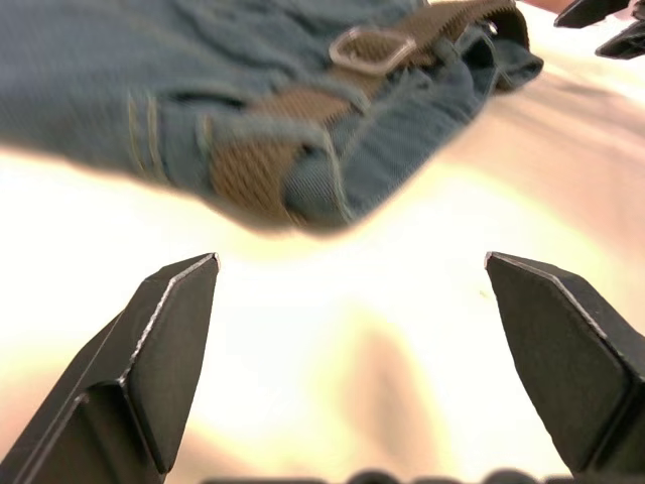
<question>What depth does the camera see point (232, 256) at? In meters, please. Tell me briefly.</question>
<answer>Point (232, 256) appears at a camera distance of 0.146 m.</answer>
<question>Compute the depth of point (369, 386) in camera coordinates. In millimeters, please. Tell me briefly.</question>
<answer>From where the picture was taken, point (369, 386) is about 125 mm away.</answer>
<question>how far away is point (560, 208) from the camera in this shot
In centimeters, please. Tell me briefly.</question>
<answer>Point (560, 208) appears at a camera distance of 22.1 cm.</answer>
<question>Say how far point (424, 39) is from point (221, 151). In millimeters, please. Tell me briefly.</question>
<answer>Between point (424, 39) and point (221, 151), the distance is 164 mm.</answer>
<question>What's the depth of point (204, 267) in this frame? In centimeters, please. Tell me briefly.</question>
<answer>Relative to the camera, point (204, 267) sits at a depth of 9.1 cm.</answer>
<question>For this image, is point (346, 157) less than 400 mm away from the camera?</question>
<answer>Yes</answer>
